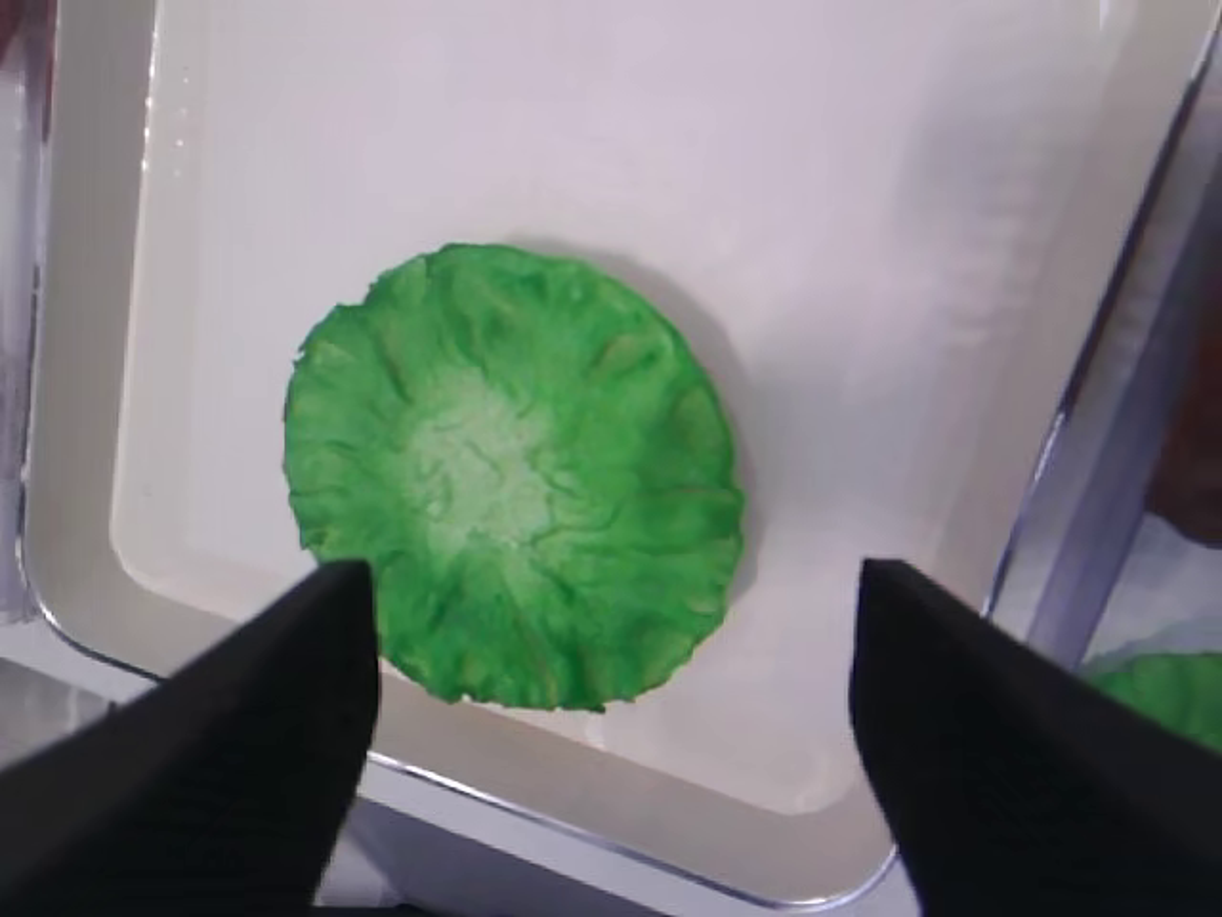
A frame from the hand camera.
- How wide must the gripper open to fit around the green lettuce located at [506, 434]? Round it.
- 11 cm
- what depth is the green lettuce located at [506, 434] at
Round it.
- 22 cm
